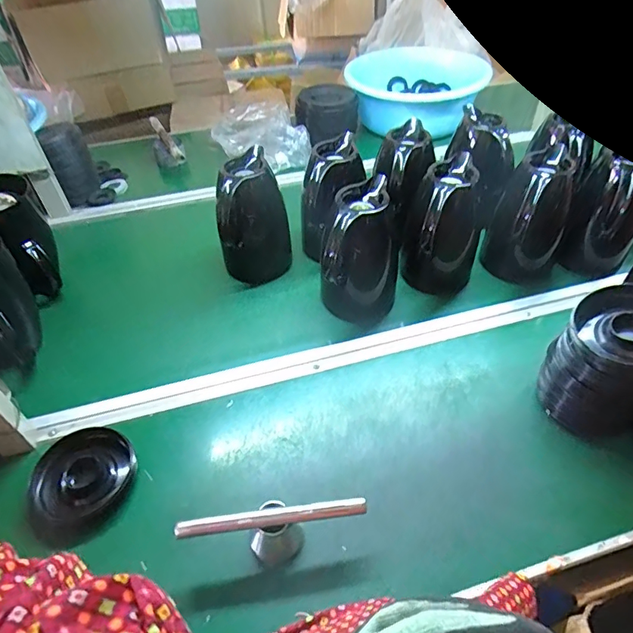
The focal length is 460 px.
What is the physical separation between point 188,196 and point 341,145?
0.42 metres

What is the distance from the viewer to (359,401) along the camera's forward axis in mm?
655

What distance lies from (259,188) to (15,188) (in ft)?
1.34

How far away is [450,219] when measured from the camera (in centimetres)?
74.1

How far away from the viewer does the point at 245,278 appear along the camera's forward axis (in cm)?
85.4

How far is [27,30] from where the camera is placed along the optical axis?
1.40 metres

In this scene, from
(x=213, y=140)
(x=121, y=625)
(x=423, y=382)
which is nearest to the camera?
(x=121, y=625)

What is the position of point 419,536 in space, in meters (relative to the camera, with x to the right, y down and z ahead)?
(0.120, 0.257, 0.535)

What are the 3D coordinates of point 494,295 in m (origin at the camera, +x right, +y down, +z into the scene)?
(0.319, -0.037, 0.822)

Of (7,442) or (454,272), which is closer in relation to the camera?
(7,442)

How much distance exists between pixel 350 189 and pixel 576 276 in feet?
1.51

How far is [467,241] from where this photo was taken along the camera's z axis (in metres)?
0.77

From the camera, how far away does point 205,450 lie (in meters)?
0.61

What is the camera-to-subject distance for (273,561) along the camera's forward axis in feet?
1.68

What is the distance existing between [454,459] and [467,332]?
23.0cm

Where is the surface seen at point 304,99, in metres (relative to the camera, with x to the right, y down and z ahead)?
(-0.031, -0.559, 1.180)

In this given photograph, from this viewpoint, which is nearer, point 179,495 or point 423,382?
point 179,495

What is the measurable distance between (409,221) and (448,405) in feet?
1.04

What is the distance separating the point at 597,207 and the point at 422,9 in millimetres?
1461

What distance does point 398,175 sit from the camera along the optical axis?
2.516 ft

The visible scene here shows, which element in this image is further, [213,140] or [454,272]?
[213,140]

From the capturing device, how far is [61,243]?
0.90 metres

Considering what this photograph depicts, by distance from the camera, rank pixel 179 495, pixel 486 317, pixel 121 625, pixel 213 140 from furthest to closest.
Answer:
pixel 213 140, pixel 486 317, pixel 179 495, pixel 121 625
